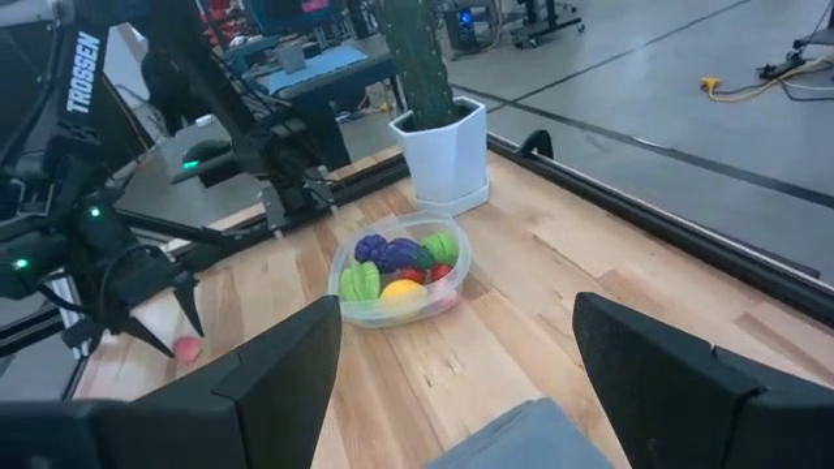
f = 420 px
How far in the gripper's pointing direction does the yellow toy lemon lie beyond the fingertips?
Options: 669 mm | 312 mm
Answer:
312 mm
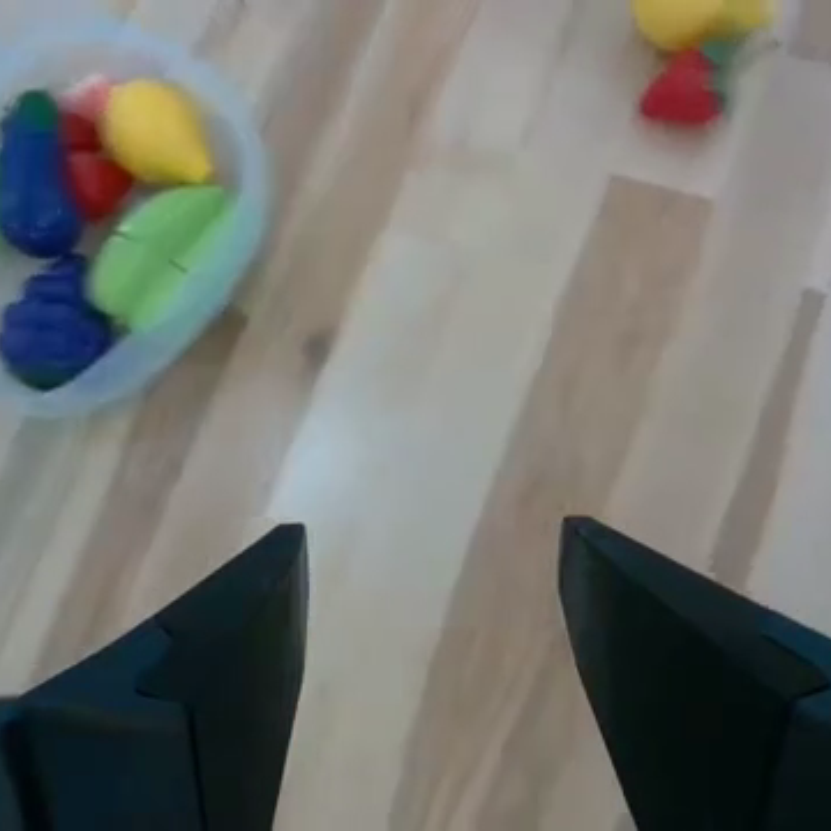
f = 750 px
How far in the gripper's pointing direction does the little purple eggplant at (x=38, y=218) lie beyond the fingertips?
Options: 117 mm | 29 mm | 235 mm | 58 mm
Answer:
235 mm
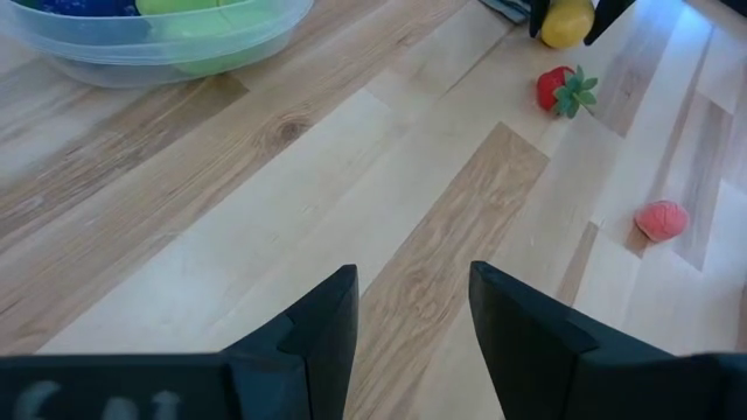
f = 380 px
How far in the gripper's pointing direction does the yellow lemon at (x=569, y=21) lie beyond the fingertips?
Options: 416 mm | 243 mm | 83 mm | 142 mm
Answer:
243 mm
